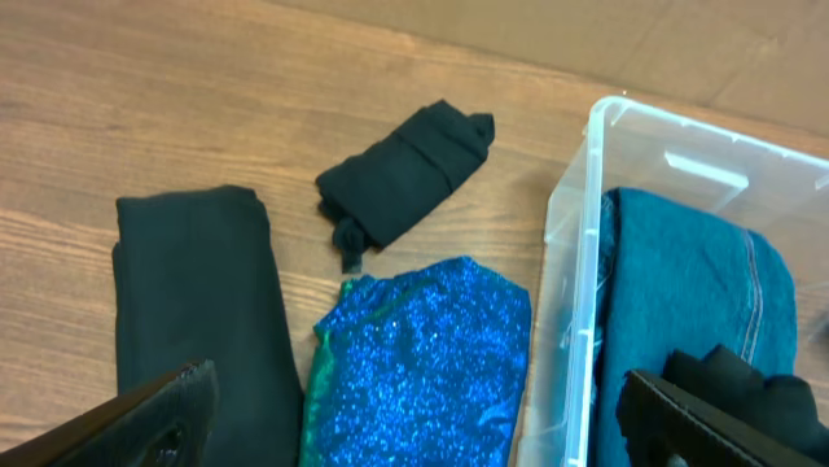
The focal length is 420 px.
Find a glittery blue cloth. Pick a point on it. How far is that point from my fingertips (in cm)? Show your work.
Where the fingertips would meet: pixel (412, 383), depth ≈ 9.5 cm
Glittery blue cloth: pixel (421, 357), depth ≈ 32.3 cm
Ahead = object depth - fingertip depth = 32.3 - 9.5 = 22.8 cm
Right of the fingertips ≈ 0.5 cm
Down from the fingertips ≈ 6.0 cm
Distance = √(ahead² + right² + down²) = √(22.8² + 0.5² + 6.0²) = 23.6 cm
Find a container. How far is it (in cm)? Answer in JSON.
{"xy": [744, 179], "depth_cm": 41.3}
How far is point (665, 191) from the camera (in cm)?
44.0
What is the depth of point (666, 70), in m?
0.58
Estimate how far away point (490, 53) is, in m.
0.59
